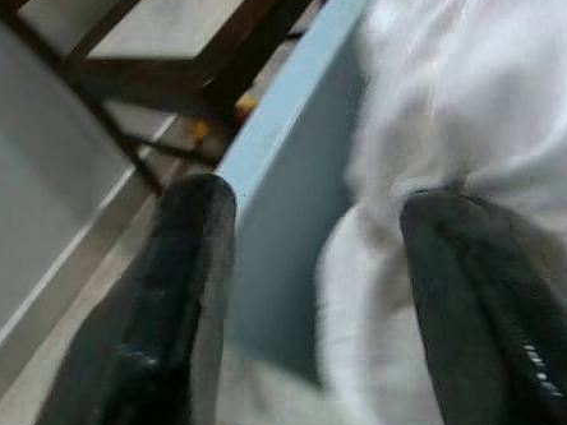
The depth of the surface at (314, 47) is 26.5 cm.
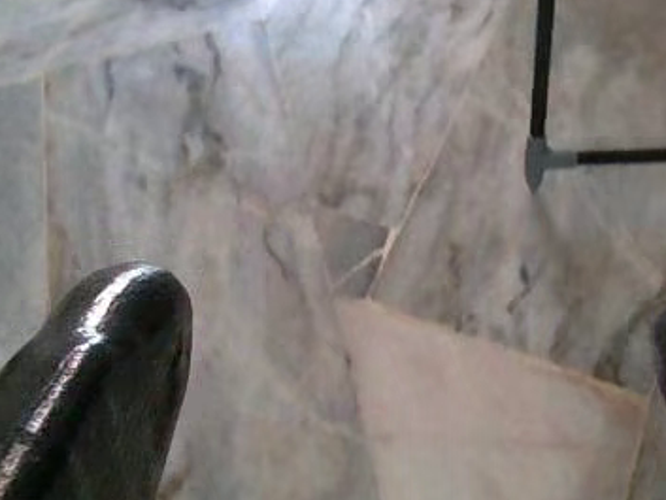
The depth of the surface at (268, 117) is 97.8 cm.
